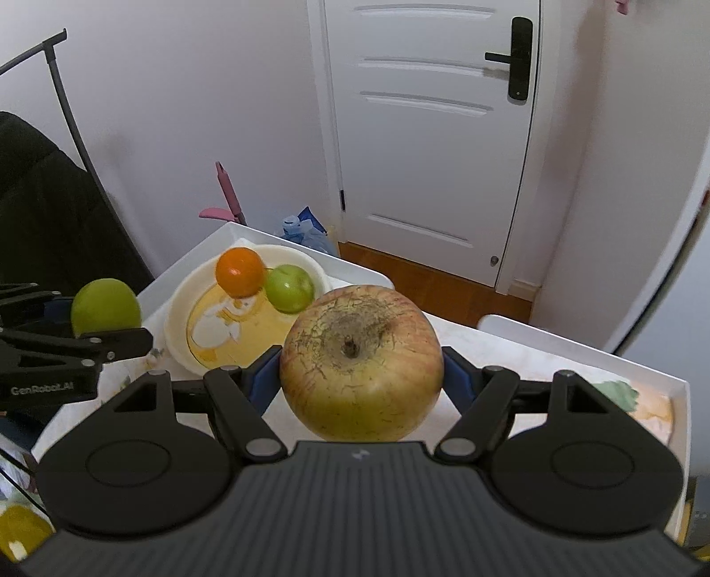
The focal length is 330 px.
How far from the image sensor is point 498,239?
4.040 ft

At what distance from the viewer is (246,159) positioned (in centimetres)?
102.7

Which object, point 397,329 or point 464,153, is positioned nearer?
point 397,329

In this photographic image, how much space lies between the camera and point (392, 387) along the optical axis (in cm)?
10.2

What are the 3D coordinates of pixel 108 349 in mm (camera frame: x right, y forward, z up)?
(-134, 136, -42)

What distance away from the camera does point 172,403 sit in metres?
0.07

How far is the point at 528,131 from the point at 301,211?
37.52 inches

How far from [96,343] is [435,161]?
1209mm

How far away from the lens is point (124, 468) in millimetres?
41

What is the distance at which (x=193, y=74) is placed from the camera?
0.72 m

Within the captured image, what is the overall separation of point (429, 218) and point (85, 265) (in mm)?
1221

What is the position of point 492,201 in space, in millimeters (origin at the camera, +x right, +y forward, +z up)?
(497, 1148, 263)

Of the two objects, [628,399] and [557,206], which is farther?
[557,206]

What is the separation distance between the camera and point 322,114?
1258 millimetres

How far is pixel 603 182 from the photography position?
553 millimetres

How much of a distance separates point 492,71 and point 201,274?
39.21 inches

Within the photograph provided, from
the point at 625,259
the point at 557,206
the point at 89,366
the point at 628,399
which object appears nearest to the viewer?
the point at 89,366

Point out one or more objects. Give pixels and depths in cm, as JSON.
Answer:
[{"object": "green fruit", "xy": [106, 306], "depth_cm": 16.0}, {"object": "plate", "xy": [178, 311], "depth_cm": 36.0}, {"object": "big yellow-red apple", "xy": [362, 364], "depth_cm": 10.7}]
